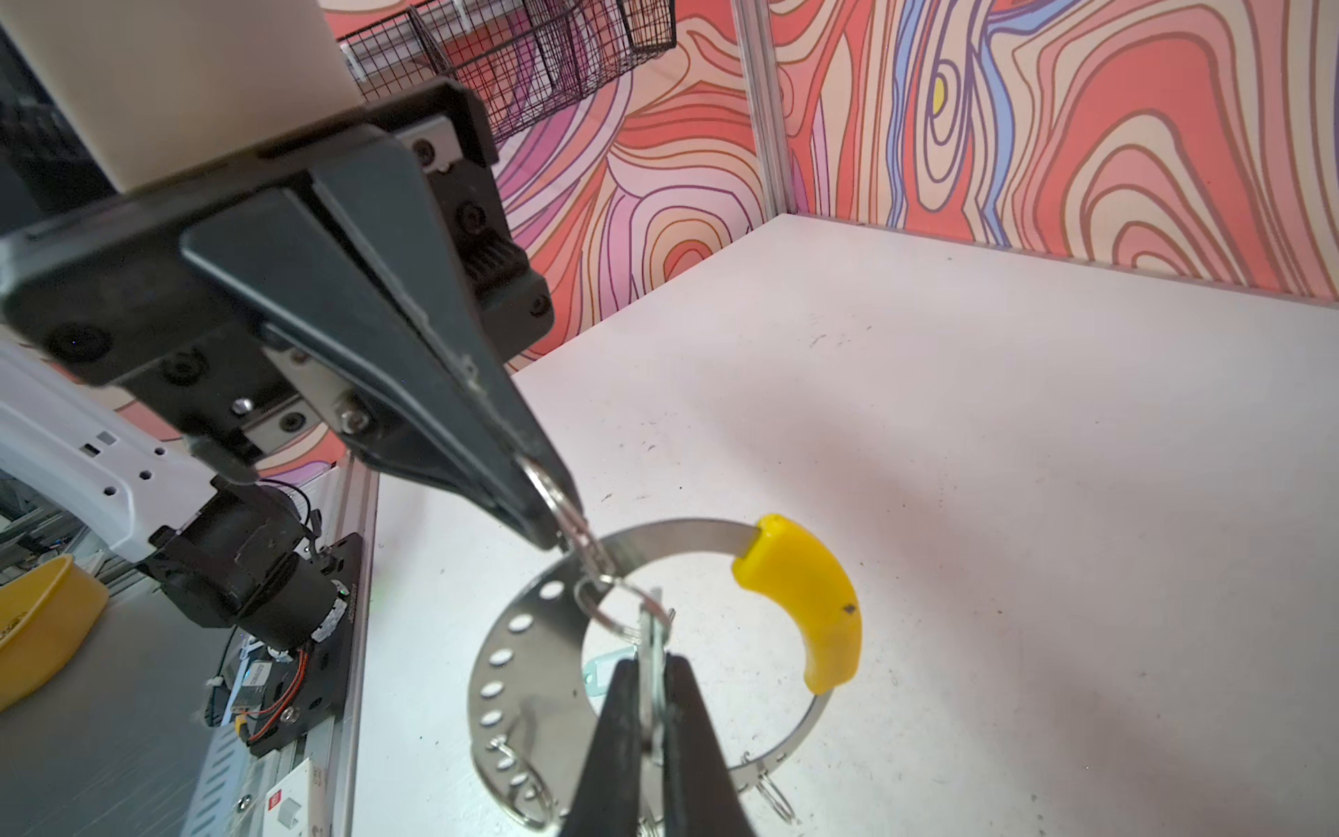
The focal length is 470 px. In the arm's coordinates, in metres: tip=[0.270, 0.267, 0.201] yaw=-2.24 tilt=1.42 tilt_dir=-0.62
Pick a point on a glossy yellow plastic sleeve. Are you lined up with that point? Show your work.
Glossy yellow plastic sleeve: at (820, 588)
Going straight down, the gripper lands: below the picture
Error right in the picture ~ 0.040 m
Error up in the picture ~ 0.012 m
Picture right, in the arm's axes = (cos(yaw), sin(yaw)) = (cos(-2.24), sin(-2.24)) = (-0.620, -0.784)
Picture up, in the arm's axes = (-sin(yaw), cos(yaw)) = (0.784, -0.620)
Move = error right * picture right + error up * picture up = 0.040 * (-0.620, -0.784) + 0.012 * (0.784, -0.620) = (-0.015, -0.039) m
Goal = tip + move = (0.270, 0.267) + (-0.015, -0.039) = (0.255, 0.228) m
Distance to move = sqrt((-0.015)**2 + (-0.039)**2) = 0.042 m
Lined up (within 0.02 m)? 0.042 >= 0.02, so no
